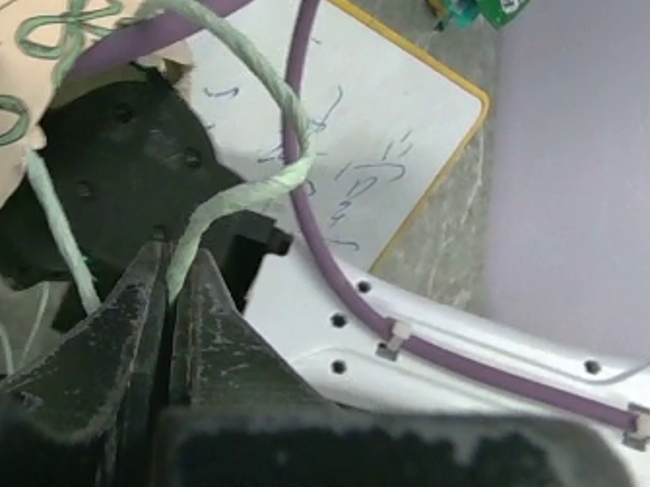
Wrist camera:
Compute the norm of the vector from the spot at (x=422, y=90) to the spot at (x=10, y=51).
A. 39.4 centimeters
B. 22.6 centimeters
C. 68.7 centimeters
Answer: A
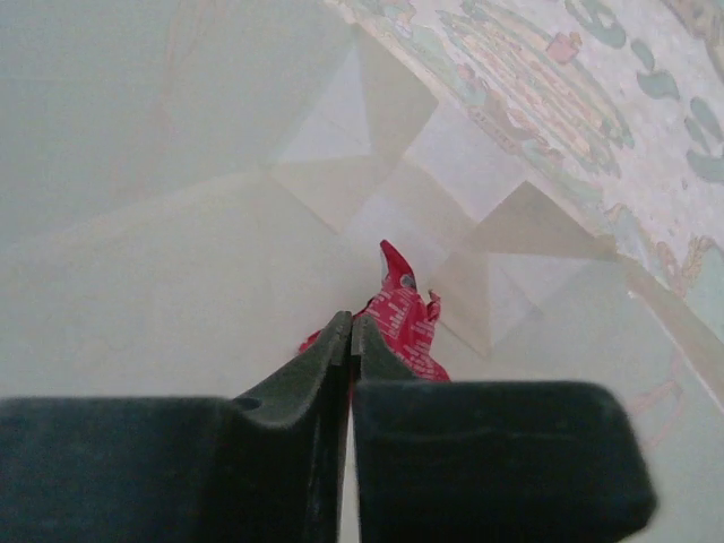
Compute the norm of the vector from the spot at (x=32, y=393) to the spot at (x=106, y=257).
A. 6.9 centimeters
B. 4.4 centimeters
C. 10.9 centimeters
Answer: A
